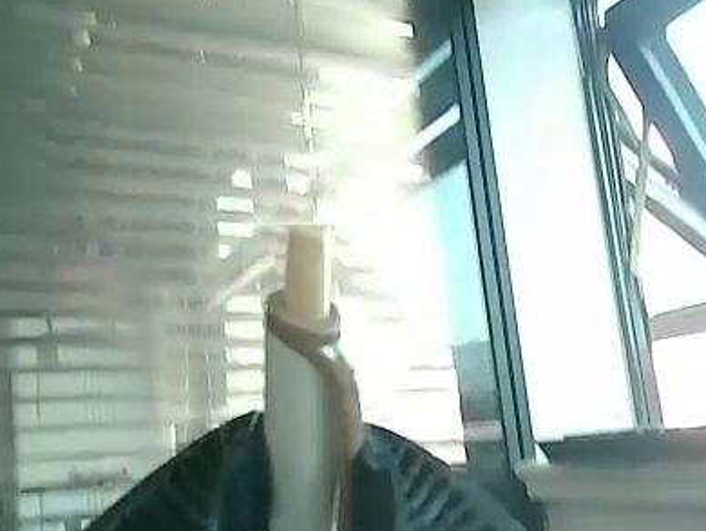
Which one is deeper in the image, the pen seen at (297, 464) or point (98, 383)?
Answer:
point (98, 383)
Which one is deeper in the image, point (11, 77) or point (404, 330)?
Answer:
point (404, 330)
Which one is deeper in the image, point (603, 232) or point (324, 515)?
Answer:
point (603, 232)
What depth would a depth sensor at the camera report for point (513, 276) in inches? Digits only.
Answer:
31
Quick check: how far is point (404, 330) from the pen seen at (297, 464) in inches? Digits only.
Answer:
25
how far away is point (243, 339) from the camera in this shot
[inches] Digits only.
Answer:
27
